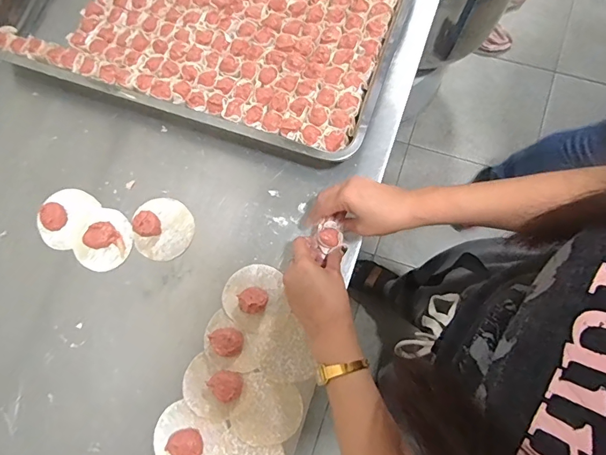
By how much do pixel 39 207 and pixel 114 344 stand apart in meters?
0.213

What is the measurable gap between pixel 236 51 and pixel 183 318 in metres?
0.370

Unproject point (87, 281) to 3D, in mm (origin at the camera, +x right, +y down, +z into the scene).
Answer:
(-282, 71, 550)

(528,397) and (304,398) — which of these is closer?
(528,397)

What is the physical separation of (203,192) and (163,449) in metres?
0.321

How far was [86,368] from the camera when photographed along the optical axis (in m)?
0.528

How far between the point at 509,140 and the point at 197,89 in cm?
118.1

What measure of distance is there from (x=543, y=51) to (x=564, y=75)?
0.359 feet

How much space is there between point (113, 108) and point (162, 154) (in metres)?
0.108

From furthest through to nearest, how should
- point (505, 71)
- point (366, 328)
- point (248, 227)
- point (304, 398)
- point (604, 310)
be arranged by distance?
1. point (505, 71)
2. point (366, 328)
3. point (248, 227)
4. point (304, 398)
5. point (604, 310)

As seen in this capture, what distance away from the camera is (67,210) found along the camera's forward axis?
57.1 cm

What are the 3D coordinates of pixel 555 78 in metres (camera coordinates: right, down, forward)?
(0.858, -0.507, 1.424)

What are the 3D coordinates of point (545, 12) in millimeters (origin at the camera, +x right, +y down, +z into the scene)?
(843, -750, 1461)

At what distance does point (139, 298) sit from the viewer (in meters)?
0.544

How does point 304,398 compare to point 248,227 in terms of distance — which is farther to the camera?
point 248,227

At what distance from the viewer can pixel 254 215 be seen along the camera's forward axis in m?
0.559

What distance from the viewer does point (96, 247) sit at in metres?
0.555

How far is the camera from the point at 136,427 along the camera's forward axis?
508 millimetres

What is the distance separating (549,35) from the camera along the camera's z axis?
1.451m

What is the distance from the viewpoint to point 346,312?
1.476ft

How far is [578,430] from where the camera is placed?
0.577 feet

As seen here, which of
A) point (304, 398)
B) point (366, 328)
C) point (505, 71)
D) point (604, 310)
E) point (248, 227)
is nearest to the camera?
point (604, 310)

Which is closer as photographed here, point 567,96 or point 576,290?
point 576,290
